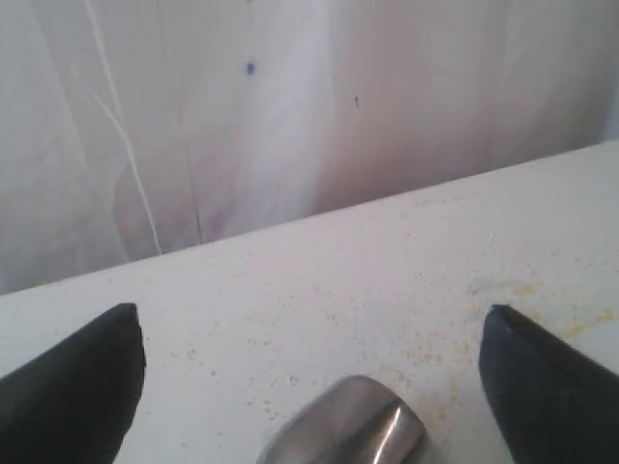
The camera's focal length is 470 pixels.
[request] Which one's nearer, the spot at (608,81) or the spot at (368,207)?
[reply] the spot at (368,207)
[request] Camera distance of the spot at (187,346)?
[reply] 0.386 metres
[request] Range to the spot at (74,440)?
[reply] 0.088 metres
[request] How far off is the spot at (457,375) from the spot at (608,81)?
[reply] 0.547 metres
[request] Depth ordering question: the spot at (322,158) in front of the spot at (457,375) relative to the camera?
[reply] no
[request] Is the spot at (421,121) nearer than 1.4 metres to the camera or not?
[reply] yes
